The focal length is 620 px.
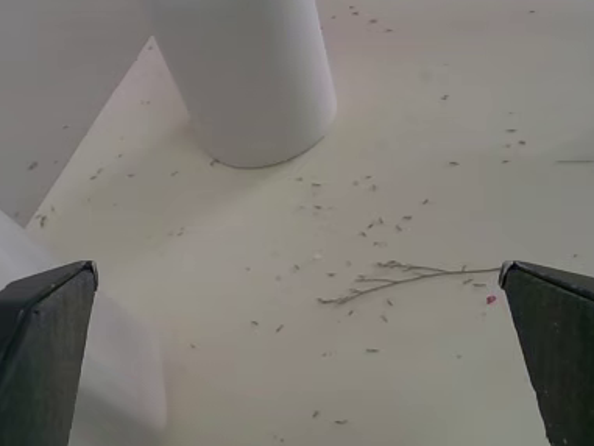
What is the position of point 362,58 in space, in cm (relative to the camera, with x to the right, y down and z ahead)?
(3.6, -9.3, 35.4)

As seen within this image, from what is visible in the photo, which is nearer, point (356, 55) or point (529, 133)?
point (529, 133)

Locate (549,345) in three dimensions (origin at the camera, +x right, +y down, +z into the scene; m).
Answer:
(0.036, 0.018, 0.092)

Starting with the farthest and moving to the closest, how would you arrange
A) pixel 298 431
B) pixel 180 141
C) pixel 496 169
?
pixel 180 141, pixel 496 169, pixel 298 431

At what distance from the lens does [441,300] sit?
0.790 feet

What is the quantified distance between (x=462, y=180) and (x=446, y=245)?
1.45 inches

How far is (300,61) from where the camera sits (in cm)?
28.2

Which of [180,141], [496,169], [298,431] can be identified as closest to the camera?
[298,431]

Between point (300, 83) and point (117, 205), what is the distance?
0.114 metres

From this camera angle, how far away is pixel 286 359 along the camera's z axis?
0.780 feet

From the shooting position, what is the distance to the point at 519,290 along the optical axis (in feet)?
0.328

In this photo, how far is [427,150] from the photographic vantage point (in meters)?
0.295

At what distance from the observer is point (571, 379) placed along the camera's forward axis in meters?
0.087

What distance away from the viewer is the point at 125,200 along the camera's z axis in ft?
1.048

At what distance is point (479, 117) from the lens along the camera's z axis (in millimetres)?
301

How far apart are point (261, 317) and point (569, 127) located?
16.1 cm

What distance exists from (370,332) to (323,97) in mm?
125

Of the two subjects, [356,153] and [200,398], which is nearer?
[200,398]

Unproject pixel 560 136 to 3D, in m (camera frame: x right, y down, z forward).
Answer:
(0.115, -0.038, 0.282)

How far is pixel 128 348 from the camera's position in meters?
0.213

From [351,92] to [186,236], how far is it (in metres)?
0.120

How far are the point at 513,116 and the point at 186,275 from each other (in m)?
0.168

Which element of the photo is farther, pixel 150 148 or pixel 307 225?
pixel 150 148
